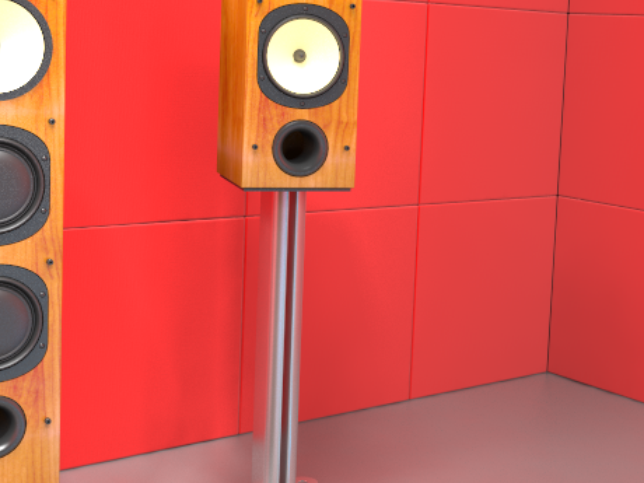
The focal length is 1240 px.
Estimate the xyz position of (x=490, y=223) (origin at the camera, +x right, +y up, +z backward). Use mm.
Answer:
(443, 47, -3241)

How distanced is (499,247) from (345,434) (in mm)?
704

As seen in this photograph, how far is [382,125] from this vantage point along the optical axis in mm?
2981

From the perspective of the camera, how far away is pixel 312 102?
7.15 ft

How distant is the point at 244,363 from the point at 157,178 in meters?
0.48

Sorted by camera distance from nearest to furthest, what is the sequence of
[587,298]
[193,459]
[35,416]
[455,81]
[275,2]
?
[35,416] < [275,2] < [193,459] < [455,81] < [587,298]

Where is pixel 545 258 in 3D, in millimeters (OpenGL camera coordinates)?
(614, -47, -3383)

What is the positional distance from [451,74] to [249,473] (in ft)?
3.63

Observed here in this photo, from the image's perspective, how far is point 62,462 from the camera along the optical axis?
264cm

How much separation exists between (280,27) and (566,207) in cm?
144

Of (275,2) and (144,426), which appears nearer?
(275,2)

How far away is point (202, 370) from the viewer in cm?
280

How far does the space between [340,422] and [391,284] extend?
0.35 m

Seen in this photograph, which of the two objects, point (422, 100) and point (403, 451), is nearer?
point (403, 451)

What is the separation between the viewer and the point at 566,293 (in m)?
3.37

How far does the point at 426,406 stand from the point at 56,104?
59.0 inches

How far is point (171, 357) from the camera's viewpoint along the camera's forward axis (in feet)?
9.01

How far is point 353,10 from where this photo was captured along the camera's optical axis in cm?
217

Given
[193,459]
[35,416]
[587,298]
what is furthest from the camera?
[587,298]

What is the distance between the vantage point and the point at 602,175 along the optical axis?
3.23 metres

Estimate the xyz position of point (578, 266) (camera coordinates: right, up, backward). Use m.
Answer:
(0.70, -0.07, -3.33)

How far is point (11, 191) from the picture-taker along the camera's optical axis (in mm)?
1913

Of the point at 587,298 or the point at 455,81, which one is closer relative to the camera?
the point at 455,81
